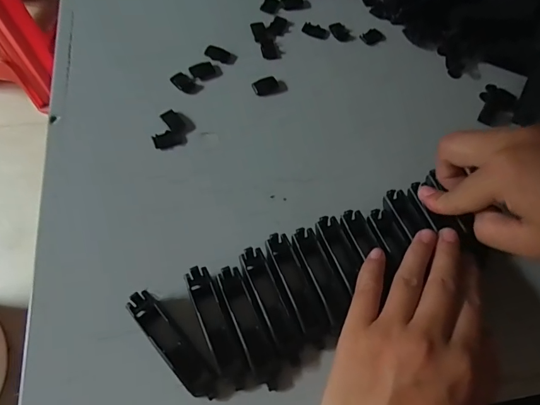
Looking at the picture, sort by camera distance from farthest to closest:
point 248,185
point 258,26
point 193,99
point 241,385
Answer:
point 258,26 > point 193,99 > point 248,185 > point 241,385

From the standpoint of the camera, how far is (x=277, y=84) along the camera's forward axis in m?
0.34

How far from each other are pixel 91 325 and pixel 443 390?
8.81 inches

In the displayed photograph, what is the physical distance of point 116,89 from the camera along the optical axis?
326 mm

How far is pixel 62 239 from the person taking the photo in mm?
271

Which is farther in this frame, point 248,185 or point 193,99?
point 193,99

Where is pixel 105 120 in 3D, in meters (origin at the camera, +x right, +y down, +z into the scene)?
(-0.127, -0.063, 0.311)

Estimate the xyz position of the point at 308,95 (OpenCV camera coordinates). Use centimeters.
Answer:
(3.3, -9.0, 33.6)

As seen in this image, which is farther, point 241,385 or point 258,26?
point 258,26

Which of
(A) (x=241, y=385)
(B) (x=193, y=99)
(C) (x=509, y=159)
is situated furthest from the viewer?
(B) (x=193, y=99)

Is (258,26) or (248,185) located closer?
(248,185)

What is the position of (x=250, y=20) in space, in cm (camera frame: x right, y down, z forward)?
(-1.7, -16.6, 36.4)

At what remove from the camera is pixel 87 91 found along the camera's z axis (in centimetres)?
32.6

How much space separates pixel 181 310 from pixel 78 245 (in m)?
0.09

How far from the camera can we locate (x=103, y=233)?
282 millimetres

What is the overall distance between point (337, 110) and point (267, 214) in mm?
114

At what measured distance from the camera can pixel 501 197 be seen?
0.21m

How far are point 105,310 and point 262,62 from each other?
0.23m

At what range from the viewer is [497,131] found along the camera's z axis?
22.3cm

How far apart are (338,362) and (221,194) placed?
0.14m

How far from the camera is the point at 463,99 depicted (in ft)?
1.12

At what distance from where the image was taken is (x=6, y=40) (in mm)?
835

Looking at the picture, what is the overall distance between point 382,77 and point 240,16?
0.459ft
